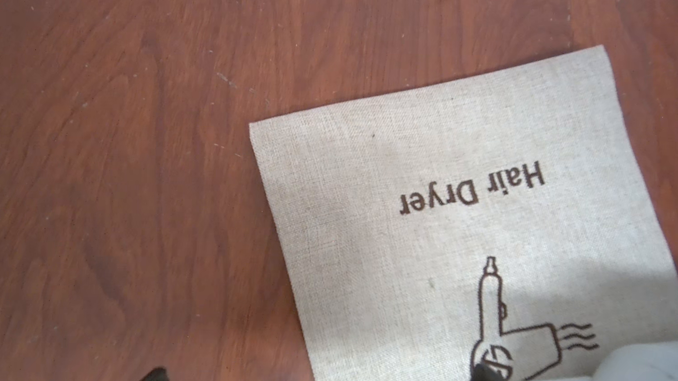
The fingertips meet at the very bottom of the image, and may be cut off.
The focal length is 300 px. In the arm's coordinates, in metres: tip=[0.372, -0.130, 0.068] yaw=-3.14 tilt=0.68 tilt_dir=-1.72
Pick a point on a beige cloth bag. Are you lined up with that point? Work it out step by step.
Beige cloth bag: pixel (471, 235)
Spot straight below the gripper: (310, 336)
Offset right in the picture ≈ 0.088 m
Offset up in the picture ≈ 0.046 m
Picture right, in the arm's axes = (cos(yaw), sin(yaw)) = (cos(-3.14), sin(-3.14)) = (-1.000, -0.002)
Picture up, in the arm's axes = (-sin(yaw), cos(yaw)) = (0.002, -1.000)
Move = offset right · picture right + offset up · picture up = 0.088 · (-1.000, -0.002) + 0.046 · (0.002, -1.000) = (-0.088, -0.046) m
Target = tip + move = (0.372, -0.130) + (-0.088, -0.046) = (0.284, -0.176) m
Length of the move = √((-0.088)² + (-0.046)²) = 0.099 m
Lined up (within 0.02 m)? 0.099 ≥ 0.02, so no
